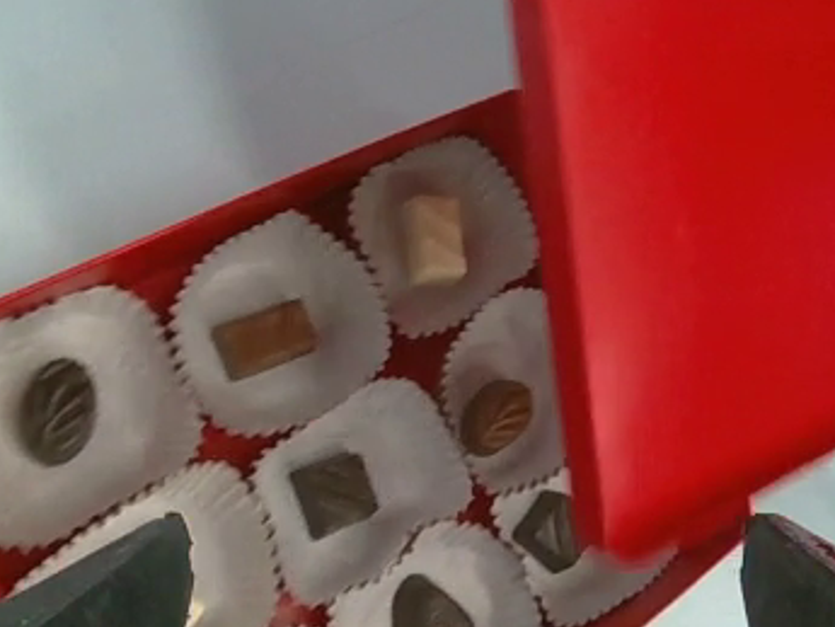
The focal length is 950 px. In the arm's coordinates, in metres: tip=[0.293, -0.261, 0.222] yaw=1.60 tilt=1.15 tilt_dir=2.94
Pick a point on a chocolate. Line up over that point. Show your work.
Chocolate: at (274, 335)
Where the gripper would land: (196, 591)
Gap right in the image ≈ 0.020 m
Gap up in the image ≈ 0.091 m
Image right, in the arm's axes = (cos(yaw), sin(yaw)) = (cos(1.60), sin(1.60)) = (-0.029, 1.000)
Image up, in the arm's axes = (-sin(yaw), cos(yaw)) = (-1.000, -0.029)
Move = gap right · image right + gap up · image up = 0.020 · (-0.029, 1.000) + 0.091 · (-1.000, -0.029) = (-0.092, 0.017) m
New position = tip + move = (0.293, -0.261) + (-0.092, 0.017) = (0.201, -0.244) m
Length of the move = √((-0.092)² + 0.017²) = 0.094 m
Lined up to begin with (within 0.02 m)? 0.094 ≥ 0.02, so no
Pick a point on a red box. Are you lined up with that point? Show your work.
Red box: at (736, 134)
Where the gripper would land: (196, 591)
Gap right in the image ≈ 0.109 m
Gap up in the image ≈ 0.119 m
Image right, in the arm's axes = (cos(yaw), sin(yaw)) = (cos(1.60), sin(1.60)) = (-0.029, 1.000)
Image up, in the arm's axes = (-sin(yaw), cos(yaw)) = (-1.000, -0.029)
Move = gap right · image right + gap up · image up = 0.109 · (-0.029, 1.000) + 0.119 · (-1.000, -0.029) = (-0.122, 0.106) m
New position = tip + move = (0.293, -0.261) + (-0.122, 0.106) = (0.171, -0.155) m
Length of the move = √((-0.122)² + 0.106²) = 0.162 m
Lined up (within 0.02 m)? 0.162 ≥ 0.02, so no
